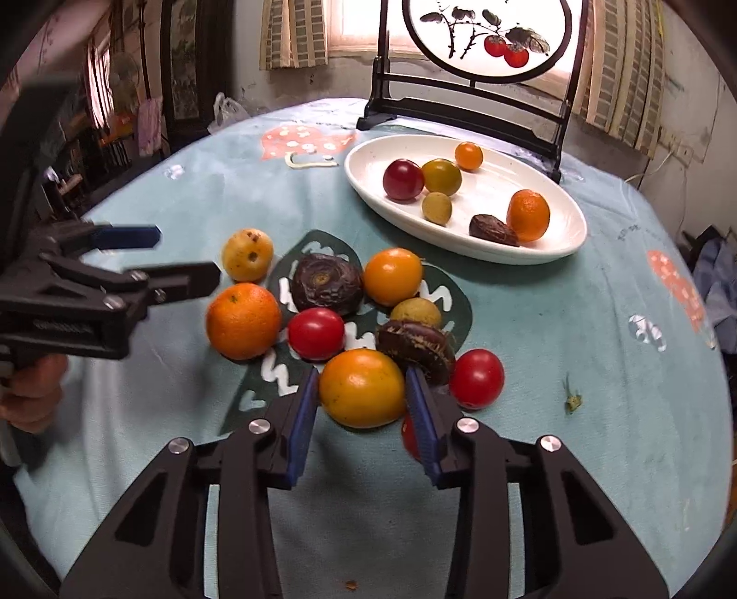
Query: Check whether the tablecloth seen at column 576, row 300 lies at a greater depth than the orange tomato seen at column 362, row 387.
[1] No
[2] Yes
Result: [2]
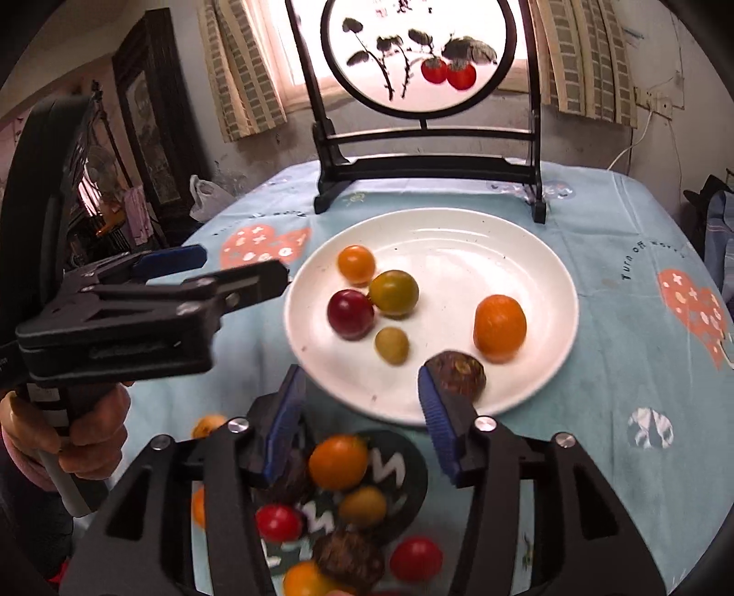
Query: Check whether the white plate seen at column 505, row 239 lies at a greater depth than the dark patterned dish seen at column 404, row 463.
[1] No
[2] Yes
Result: [2]
